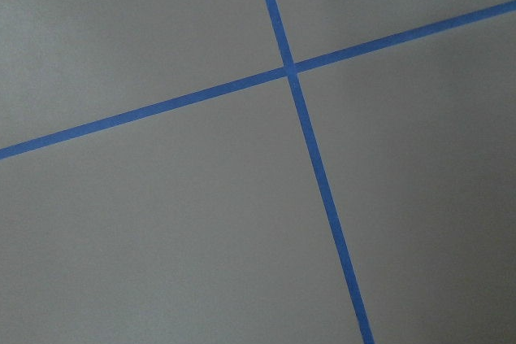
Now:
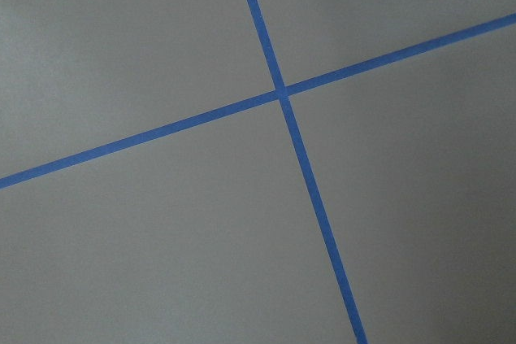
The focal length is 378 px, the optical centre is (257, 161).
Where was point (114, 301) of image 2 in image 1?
[111, 279]
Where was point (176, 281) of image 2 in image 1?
[176, 260]
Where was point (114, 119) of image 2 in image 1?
[116, 92]
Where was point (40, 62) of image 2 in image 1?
[40, 30]
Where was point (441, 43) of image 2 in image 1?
[455, 24]
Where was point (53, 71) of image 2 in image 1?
[53, 41]
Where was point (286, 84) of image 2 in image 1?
[295, 60]
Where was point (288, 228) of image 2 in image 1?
[293, 208]
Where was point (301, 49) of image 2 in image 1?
[311, 25]
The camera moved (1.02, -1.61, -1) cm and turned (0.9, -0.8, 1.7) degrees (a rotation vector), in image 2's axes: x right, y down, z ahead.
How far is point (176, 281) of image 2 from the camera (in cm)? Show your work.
Same point in image 1: (176, 260)
Lens distortion: small
Without the rotation = (176, 260) rotated by (-0.9, 0.8, -1.7) degrees = (184, 268)
Disparity in y = 268 - 281 = -13 px
Pixels from centre = 268 - 161 = 107 px
Depth = (focal length * move down - pixels from centre * move ahead) / disparity = (378 * (-1.61) - 107 * (-1)) / (-13) = (-608.58 - (-107)) / (-13) = -501.58 / (-13) = 38.6 cm
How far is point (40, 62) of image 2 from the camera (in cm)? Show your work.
Same point in image 1: (40, 30)
Lens distortion: small
Without the rotation = (40, 30) rotated by (-0.9, 0.8, -1.7) degrees = (44, 44)
Disparity in y = 44 - 62 = -18 px
Pixels from centre = 44 - 161 = -117 px
Depth = (focal length * move down - pixels from centre * move ahead) / disparity = (378 * (-1.61) - (-117) * (-1)) / (-18) = (-608.58 - 117) / (-18) = -725.58 / (-18) = 40.3 cm
